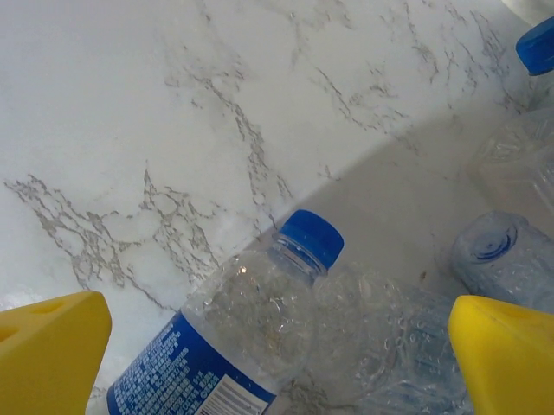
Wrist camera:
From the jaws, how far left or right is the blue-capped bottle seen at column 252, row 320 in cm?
1 cm to the left.
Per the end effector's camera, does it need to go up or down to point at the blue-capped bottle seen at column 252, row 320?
Down.
